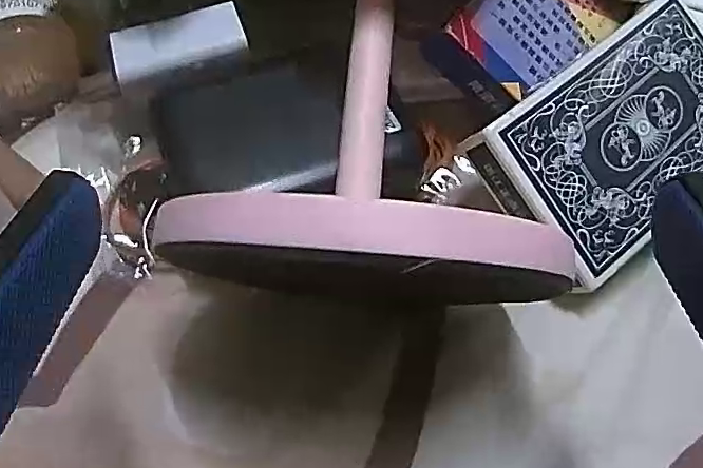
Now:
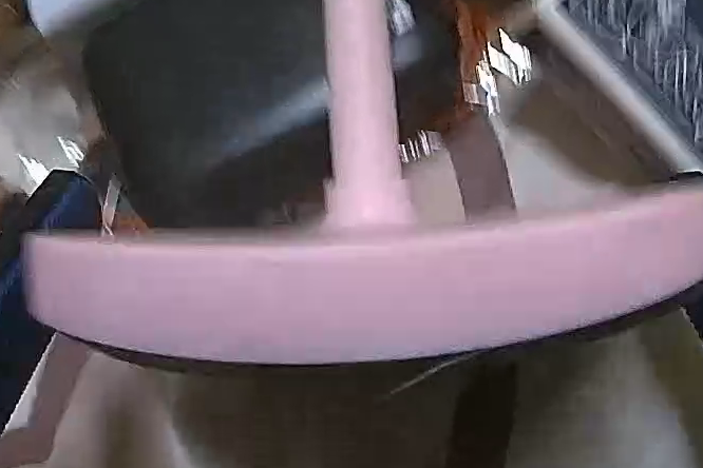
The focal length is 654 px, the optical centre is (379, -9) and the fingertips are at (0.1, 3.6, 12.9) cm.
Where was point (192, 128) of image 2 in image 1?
[231, 170]
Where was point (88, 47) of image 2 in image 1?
[155, 99]
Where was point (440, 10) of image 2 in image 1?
[418, 127]
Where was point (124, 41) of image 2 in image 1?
[183, 102]
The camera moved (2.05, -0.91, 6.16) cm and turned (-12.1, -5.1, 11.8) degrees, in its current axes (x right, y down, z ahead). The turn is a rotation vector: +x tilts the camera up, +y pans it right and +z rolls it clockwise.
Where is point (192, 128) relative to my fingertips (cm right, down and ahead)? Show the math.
In image 1: (231, 170)
Lens distortion: small
Without the rotation = (231, 170) rotated by (12.1, 5.1, -11.8) degrees = (319, 46)
Shift in x = 319 − 192 = 127 px
Pixels from centre = 319 − 379 = -60 px
Depth = (focal length × move right − pixels from centre × move ahead) / shift = (654 × 2.05 − (-60) × 6.16) / 127 = (1340.7 − (-369.6)) / 127 = 1710.3 / 127 = 13.5 cm
Right of the camera ≈ -4.1 cm
Down from the camera ≈ 3.0 cm
Offset = (right, down, depth) − fingertips = (-4.1, 3.0, 13.5) − (0.1, 3.6, 12.9) = (-4.2, -0.6, 0.6) cm
Between the fingers? maybe
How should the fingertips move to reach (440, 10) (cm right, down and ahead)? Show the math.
In image 1: (418, 127)
Lens distortion: small
Without the rotation = (418, 127) rotated by (12.1, 5.1, -11.8) degrees = (488, -28)
Shift in x = 488 − 440 = 48 px
Pixels from centre = 488 − 379 = 109 px
Depth = (focal length × move right − pixels from centre × move ahead) / shift = (654 × 2.05 − 109 × 6.16) / 48 = (1340.7 − 671.44) / 48 = 669.26 / 48 = 13.9 cm
Right of the camera = (x − centre x) × depth / focal length = (440 − 379) × 13.9 / 654 = 1.3 cm
Down from the camera = (y − centre y) × depth / focal length = (10 − (-9)) × 13.9 / 654 = 0.4 cm
Offset = (right, down, depth) − fingertips = (1.3, 0.4, 13.9) − (0.1, 3.6, 12.9) = (1.2, -3.2, 1.0) cm
Between the fingers? no
